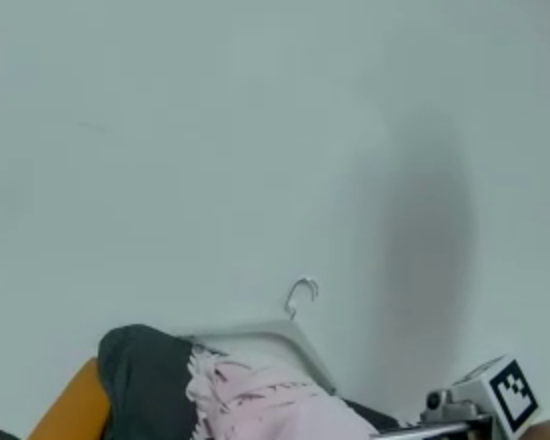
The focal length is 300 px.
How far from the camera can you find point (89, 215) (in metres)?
0.54

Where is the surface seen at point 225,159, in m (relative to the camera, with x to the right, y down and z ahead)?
(-0.089, -0.116, 0.593)

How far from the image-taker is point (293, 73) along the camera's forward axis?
0.61 meters

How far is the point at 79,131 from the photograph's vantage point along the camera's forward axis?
533mm

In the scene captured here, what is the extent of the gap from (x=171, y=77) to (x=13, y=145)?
34.7 centimetres

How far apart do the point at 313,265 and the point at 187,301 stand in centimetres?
26.9

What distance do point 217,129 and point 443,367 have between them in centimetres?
77.9

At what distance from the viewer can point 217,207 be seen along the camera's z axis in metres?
0.59

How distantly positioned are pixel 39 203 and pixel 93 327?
0.30m

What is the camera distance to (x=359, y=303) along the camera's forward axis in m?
0.67

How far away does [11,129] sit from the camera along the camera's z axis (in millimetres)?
496

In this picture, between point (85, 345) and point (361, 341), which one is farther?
point (361, 341)

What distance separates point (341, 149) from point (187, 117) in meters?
0.29

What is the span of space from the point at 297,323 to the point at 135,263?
0.37 m

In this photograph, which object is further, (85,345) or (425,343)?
(425,343)

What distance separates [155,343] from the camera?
54.2 centimetres

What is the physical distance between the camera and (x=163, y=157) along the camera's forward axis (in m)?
0.57

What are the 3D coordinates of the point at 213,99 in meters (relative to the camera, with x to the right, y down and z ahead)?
(-0.103, -0.229, 0.582)

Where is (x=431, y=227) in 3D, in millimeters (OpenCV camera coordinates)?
(339, 0, 692)

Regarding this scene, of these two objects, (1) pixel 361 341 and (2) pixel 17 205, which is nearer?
(2) pixel 17 205

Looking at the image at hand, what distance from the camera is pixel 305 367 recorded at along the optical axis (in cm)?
63.3
